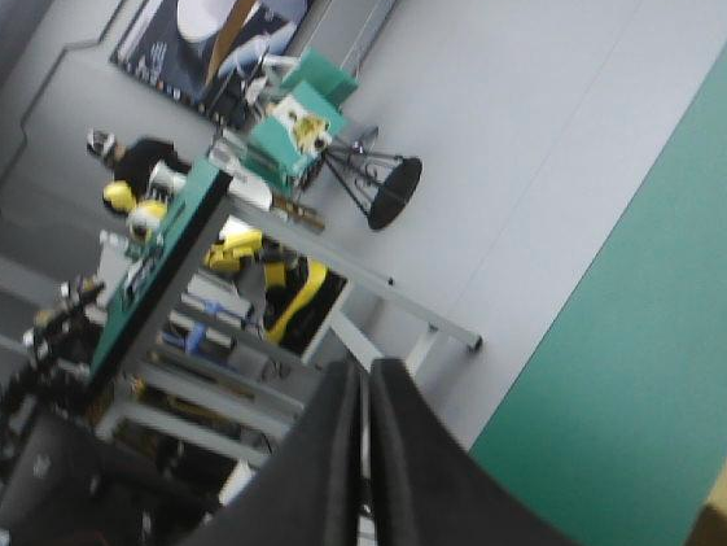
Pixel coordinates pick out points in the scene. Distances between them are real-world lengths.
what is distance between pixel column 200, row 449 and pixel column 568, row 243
About 1.38 metres.
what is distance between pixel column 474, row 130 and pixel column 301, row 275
About 1.21 metres.
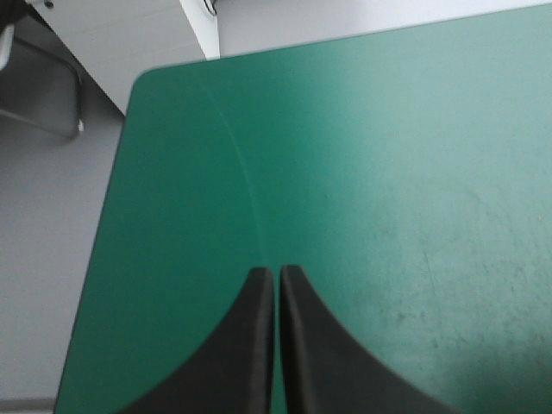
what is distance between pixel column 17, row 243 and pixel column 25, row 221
About 0.07 metres.
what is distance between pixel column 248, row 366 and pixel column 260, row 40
About 1.15 metres.
